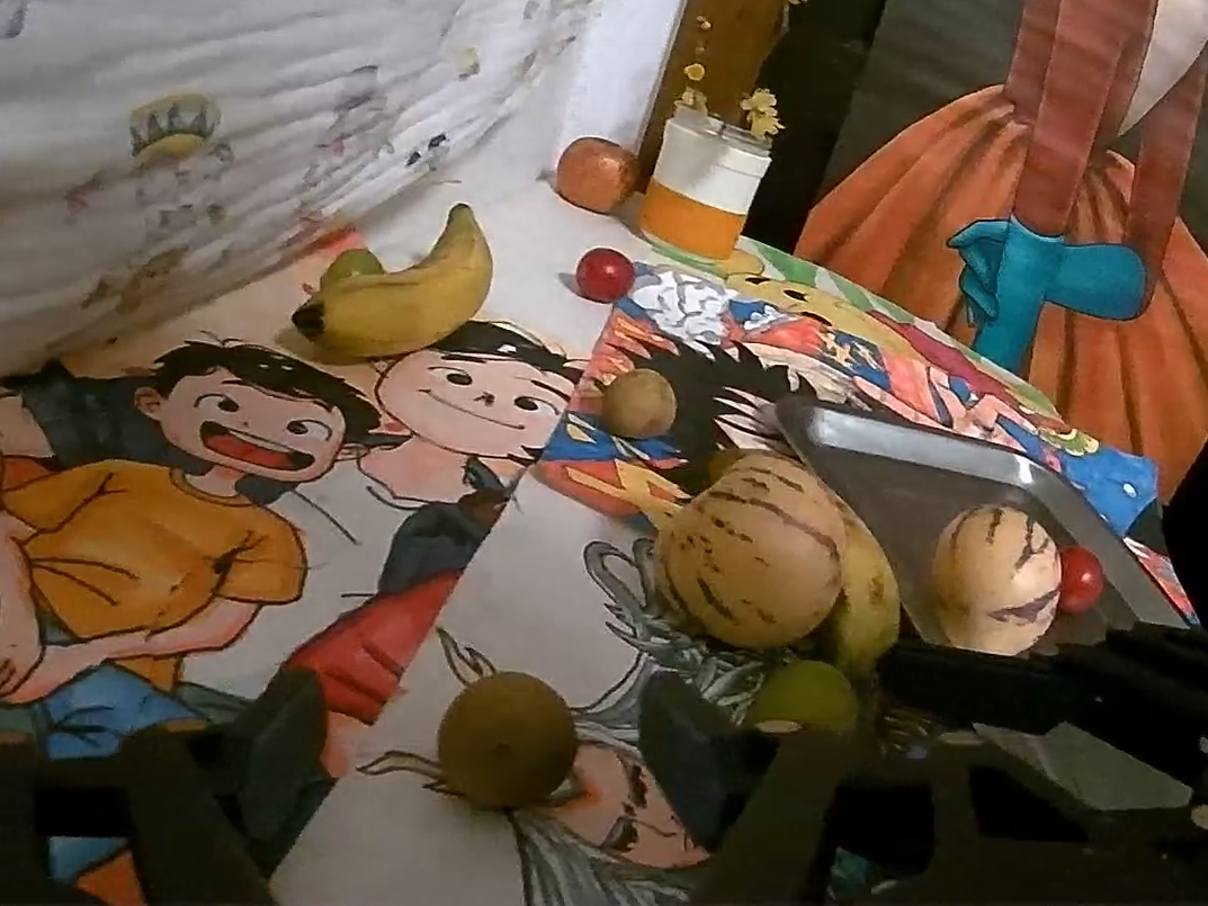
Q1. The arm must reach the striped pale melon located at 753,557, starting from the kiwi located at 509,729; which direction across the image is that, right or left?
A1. right

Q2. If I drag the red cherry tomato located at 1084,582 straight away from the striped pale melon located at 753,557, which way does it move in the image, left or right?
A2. right

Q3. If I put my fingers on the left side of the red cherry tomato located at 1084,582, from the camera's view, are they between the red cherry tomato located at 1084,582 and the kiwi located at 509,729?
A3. yes

